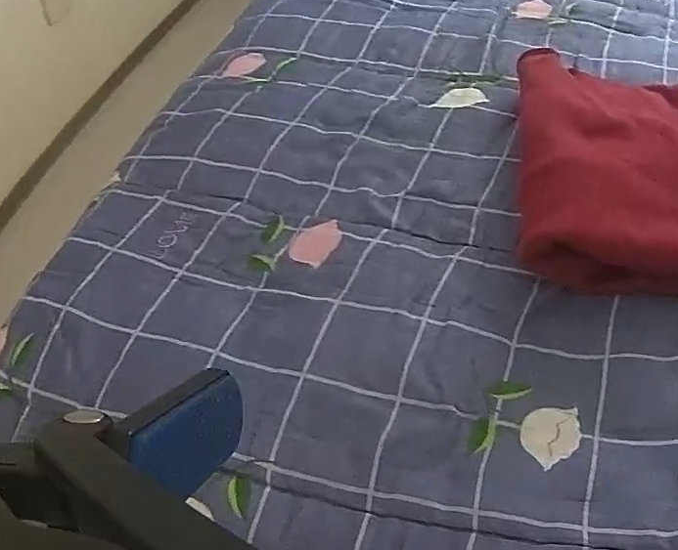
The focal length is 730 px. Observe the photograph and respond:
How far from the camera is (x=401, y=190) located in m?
0.616

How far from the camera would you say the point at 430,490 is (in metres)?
0.436

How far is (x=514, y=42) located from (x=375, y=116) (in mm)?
201

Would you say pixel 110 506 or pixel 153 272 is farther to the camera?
pixel 153 272

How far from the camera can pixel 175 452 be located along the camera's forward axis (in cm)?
12.1

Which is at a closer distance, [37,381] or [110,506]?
[110,506]

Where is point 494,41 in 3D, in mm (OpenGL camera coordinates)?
(165, 254, -758)

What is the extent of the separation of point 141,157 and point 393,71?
26.9 cm

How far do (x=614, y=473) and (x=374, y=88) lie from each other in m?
0.446

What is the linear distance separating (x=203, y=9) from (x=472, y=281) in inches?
64.73

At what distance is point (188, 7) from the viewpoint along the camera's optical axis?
189.9 cm

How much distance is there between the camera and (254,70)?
29.62 inches

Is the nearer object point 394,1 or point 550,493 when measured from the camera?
point 550,493

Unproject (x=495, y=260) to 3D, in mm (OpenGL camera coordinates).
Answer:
(120, 11, -556)

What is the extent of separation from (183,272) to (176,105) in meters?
0.234

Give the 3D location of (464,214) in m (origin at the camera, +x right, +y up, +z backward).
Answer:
(0.101, 0.049, -0.590)

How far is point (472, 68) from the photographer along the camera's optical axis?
0.727 m

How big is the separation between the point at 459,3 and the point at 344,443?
57.2 centimetres

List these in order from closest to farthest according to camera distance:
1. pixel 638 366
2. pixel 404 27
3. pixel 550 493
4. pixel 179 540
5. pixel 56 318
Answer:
pixel 179 540 < pixel 550 493 < pixel 638 366 < pixel 56 318 < pixel 404 27

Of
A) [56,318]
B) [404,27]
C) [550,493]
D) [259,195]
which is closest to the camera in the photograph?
[550,493]

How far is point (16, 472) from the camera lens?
0.094 meters

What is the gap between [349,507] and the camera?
437 mm

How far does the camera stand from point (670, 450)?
1.406ft
